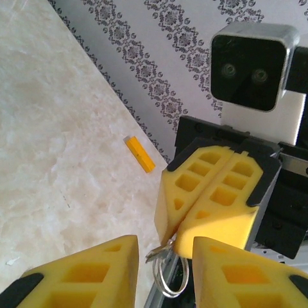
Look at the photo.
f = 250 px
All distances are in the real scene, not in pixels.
Point (x=129, y=45) lies at a distance from point (x=161, y=115) of about 20.6 cm.
From where the picture was taken, point (x=99, y=178) is about 48.5 cm away.
The distance from point (x=23, y=255) to point (x=52, y=222) is 6.0 cm.
When point (x=161, y=115) and point (x=10, y=111) are compared by camera distance, the farther is point (x=161, y=115).
Straight-line distance, point (x=10, y=111) to point (x=99, y=178): 18.6 cm.
The estimated depth of point (x=129, y=45) from the camera is 66.8 cm.
